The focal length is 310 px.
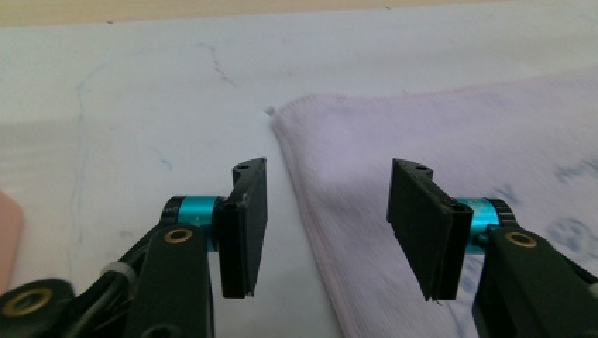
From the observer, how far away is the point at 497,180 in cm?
15.7

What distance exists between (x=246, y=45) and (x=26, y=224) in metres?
0.14

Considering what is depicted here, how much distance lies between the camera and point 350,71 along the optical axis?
192 millimetres

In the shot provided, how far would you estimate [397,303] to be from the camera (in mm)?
117

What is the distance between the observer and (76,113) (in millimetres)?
149

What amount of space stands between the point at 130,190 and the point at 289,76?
10.6cm

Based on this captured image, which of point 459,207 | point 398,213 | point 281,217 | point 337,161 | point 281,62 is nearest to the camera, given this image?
point 459,207

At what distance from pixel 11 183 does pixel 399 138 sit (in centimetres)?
17.9

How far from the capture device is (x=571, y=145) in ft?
0.58

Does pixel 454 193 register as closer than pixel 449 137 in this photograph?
Yes

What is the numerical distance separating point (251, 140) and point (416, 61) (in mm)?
130

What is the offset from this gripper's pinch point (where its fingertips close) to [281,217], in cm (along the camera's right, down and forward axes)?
(-1.7, 1.3, 1.8)

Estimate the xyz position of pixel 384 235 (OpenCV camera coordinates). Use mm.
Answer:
(37, 29, 132)

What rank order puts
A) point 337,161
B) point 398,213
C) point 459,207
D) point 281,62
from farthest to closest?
1. point 281,62
2. point 337,161
3. point 398,213
4. point 459,207

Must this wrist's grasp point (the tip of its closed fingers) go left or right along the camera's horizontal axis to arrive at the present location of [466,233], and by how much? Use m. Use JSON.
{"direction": "right", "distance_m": 0.029}

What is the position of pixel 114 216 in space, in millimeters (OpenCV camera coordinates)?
(-75, 19, 123)

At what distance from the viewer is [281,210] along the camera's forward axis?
0.437 feet

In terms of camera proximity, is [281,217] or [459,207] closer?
[459,207]

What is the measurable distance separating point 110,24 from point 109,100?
0.225 feet

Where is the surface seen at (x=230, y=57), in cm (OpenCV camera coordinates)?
(-4.2, -6.8, 18.5)

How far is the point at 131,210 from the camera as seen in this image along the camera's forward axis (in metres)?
0.12

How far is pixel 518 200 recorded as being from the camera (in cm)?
15.1

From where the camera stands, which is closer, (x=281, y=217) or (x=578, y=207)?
(x=281, y=217)

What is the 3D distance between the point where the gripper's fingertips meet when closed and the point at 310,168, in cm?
3.5

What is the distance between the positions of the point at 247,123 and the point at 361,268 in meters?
0.09

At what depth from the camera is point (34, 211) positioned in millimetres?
120

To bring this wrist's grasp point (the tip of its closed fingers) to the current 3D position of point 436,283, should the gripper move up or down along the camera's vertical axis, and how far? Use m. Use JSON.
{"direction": "down", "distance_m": 0.020}
